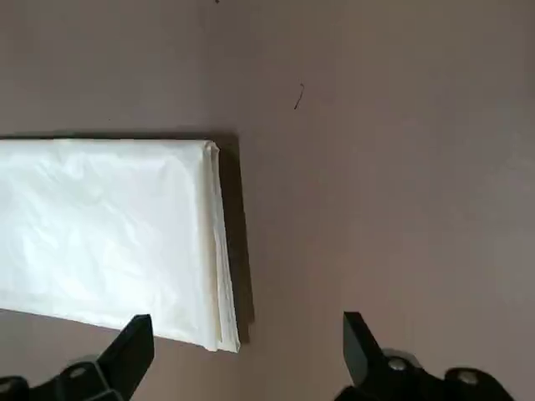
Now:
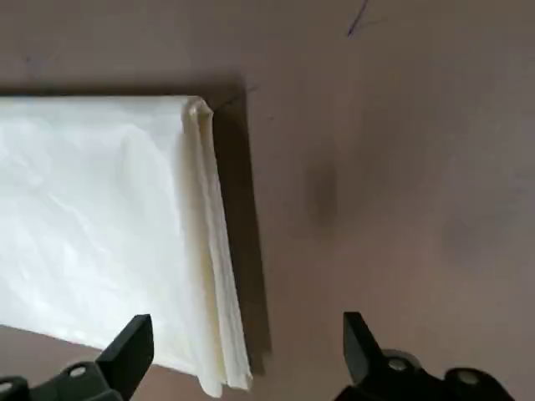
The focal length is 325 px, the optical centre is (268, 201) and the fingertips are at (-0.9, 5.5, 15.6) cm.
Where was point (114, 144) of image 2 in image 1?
[156, 168]
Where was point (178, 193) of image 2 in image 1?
[196, 199]
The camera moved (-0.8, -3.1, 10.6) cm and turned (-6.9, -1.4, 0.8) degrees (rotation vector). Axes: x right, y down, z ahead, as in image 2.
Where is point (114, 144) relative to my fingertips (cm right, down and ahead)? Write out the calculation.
Match in image 1: (156, 168)
Lens distortion: small
Corrected for the turn = (156, 168) rotated by (6.9, 1.4, -0.8) degrees = (162, 130)
Shift in x = 162 - 114 = 48 px
Pixels from centre = 162 - 268 = -106 px
Depth = (focal length * move right - pixels from centre * move ahead) / shift = (325 * (-0.8) - (-106) * 10.6) / 48 = (-260 - (-1123.6)) / 48 = 863.6 / 48 = 18.0 cm
Right of the camera = (x - centre x) * depth / focal length = (114 - 268) * 18.0 / 325 = -8.5 cm
Down from the camera = (y - centre y) * depth / focal length = (144 - 201) * 18.0 / 325 = -3.2 cm
Offset = (right, down, depth) - fingertips = (-8.5, -3.2, 18.0) - (-0.9, 5.5, 15.6) = (-7.6, -8.7, 2.4) cm
If I closed now, would that point be between the fingertips? no
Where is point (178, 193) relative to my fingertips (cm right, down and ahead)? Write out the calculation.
Match in image 1: (196, 199)
Lens distortion: small
Corrected for the turn = (196, 199) rotated by (6.9, 1.4, -0.8) degrees = (203, 161)
Shift in y = 161 - 193 = -32 px
Pixels from centre = 161 - 201 = -40 px
Depth = (focal length * move down - pixels from centre * move ahead) / shift = (325 * (-3.1) - (-40) * 10.6) / (-32) = (-1007.5 - (-424)) / (-32) = -583.5 / (-32) = 18.2 cm
Right of the camera = (x - centre x) * depth / focal length = (178 - 268) * 18.2 / 325 = -5.0 cm
Down from the camera = (y - centre y) * depth / focal length = (193 - 201) * 18.2 / 325 = -0.4 cm
Offset = (right, down, depth) - fingertips = (-5.0, -0.4, 18.2) - (-0.9, 5.5, 15.6) = (-4.1, -5.9, 2.6) cm
If I closed now, would that point be between the fingertips? no
